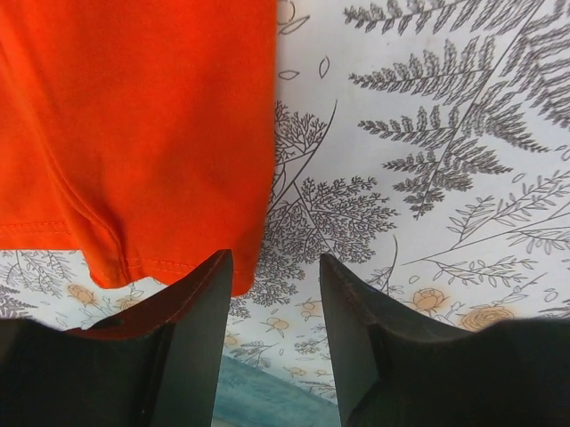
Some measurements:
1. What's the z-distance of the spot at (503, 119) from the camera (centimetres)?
about 12.1 centimetres
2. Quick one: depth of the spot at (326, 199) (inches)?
about 6.1 inches
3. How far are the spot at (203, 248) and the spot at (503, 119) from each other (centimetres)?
about 13.5 centimetres
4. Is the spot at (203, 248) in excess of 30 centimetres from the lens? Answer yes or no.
no
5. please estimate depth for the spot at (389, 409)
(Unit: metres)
about 0.064 metres
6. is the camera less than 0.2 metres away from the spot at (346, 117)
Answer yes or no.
yes
